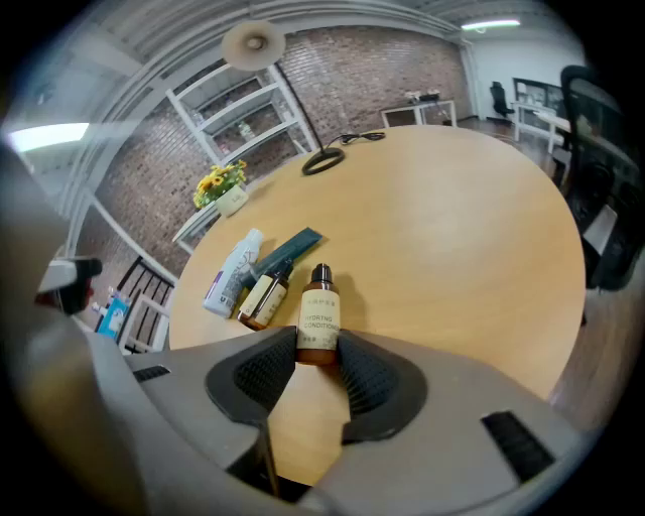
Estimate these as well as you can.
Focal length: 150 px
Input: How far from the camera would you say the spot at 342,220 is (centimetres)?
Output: In camera coordinates, the spot at 342,220 has a depth of 21.5 centimetres.
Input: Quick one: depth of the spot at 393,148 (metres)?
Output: In this image, the depth of the spot at 393,148 is roughly 0.336 metres.
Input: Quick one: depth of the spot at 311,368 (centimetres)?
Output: The camera is separated from the spot at 311,368 by 10.5 centimetres.
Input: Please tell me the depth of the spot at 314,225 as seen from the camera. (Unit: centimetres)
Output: In this image, the depth of the spot at 314,225 is roughly 23.5 centimetres.
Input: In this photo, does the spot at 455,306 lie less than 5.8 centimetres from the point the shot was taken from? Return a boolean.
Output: false
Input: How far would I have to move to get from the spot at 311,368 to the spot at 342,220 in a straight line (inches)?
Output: Between the spot at 311,368 and the spot at 342,220, the distance is 7.2 inches.
